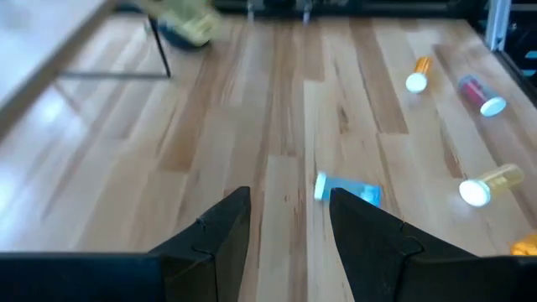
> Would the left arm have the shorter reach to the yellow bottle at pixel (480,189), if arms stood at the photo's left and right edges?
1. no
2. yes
1
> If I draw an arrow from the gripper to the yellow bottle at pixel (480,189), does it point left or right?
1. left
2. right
2
